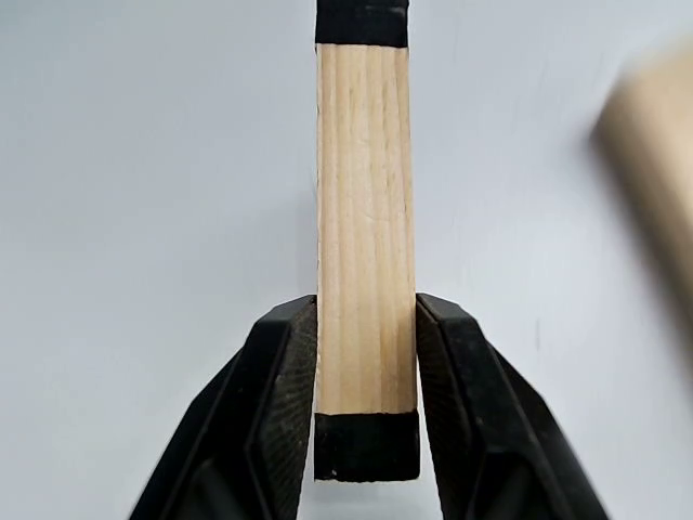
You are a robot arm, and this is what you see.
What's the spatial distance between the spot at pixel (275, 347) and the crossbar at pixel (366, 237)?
4.2 centimeters

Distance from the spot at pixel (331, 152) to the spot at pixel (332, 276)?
3.7 centimeters

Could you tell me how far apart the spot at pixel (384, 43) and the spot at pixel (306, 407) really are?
10.9 centimeters

